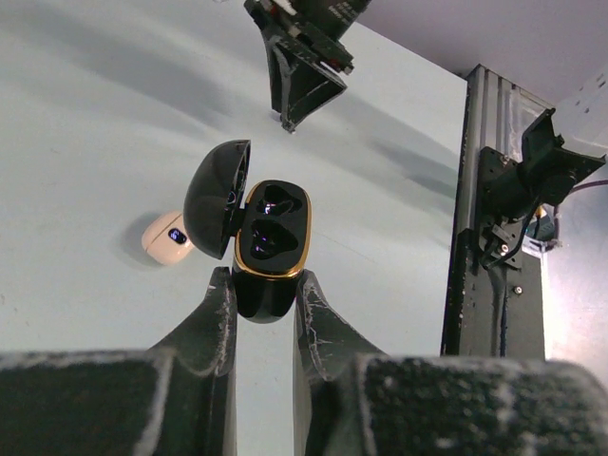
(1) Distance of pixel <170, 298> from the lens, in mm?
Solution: Roughly 378 millimeters from the viewpoint.
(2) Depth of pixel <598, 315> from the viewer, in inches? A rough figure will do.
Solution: The depth is 23 inches.
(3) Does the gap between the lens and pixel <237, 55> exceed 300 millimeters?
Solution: yes
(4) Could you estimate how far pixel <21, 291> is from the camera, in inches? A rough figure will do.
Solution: About 13 inches.
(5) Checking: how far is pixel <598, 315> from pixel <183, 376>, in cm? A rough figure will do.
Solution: approx 69 centimeters
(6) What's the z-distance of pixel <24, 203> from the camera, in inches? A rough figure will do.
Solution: Its depth is about 14 inches.
